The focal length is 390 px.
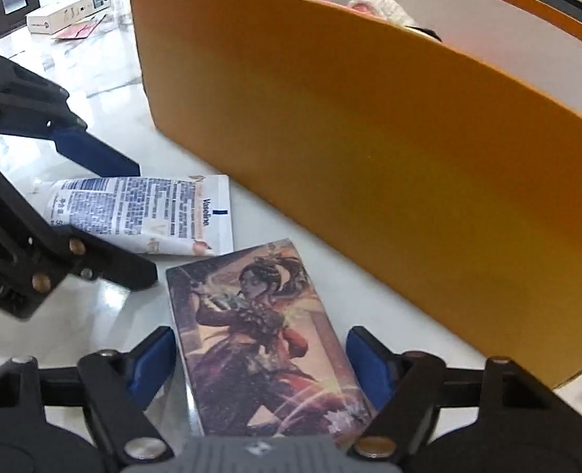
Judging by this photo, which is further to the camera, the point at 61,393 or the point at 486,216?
the point at 486,216

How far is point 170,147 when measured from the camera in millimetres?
255

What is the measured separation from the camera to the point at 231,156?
217 millimetres

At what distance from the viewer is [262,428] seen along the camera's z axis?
0.325 feet

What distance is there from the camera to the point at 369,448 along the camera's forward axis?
5.8 centimetres

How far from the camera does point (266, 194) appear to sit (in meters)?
0.21

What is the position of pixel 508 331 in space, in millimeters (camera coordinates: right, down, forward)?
(94, 40, 145)

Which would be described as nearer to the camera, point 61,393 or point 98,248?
point 61,393

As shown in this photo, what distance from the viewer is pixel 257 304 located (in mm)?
130

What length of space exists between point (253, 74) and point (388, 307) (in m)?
0.13

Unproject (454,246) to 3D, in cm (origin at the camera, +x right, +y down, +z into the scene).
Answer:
(6.4, 0.4, 14.3)

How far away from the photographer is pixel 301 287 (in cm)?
13.6

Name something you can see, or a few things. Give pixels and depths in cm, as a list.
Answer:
- illustrated card box (269, 350): 11.8 cm

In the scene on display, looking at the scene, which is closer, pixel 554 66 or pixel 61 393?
pixel 61 393

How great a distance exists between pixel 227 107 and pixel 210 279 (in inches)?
3.91

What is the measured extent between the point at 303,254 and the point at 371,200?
5.4cm

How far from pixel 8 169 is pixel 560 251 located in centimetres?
32.7

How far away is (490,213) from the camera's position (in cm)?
12.1
